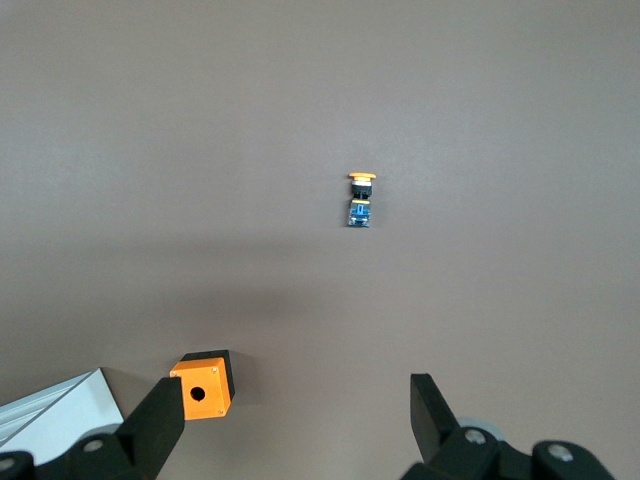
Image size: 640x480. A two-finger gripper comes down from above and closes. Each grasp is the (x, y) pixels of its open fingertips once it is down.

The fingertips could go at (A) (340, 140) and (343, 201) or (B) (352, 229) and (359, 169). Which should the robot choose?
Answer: B

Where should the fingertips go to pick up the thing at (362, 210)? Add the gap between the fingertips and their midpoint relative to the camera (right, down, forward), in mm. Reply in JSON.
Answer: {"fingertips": [[343, 199], [375, 200]], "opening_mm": 46, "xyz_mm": [55, -61, 570]}

